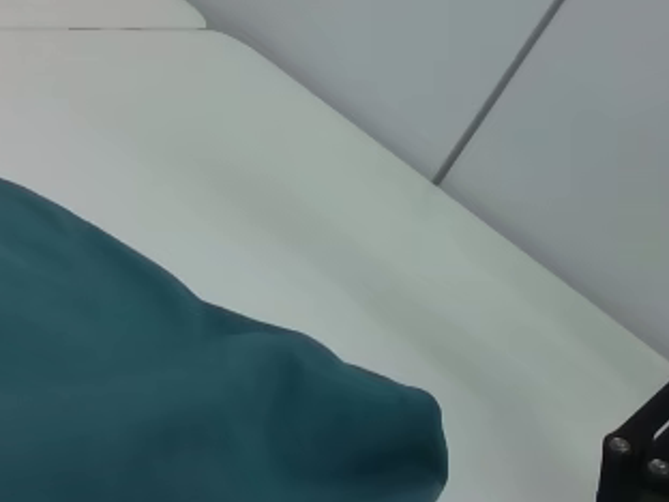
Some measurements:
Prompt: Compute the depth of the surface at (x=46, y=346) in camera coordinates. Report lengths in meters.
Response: 0.343

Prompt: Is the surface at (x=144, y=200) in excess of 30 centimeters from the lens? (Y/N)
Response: Y

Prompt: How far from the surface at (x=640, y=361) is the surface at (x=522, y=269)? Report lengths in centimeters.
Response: 8.9

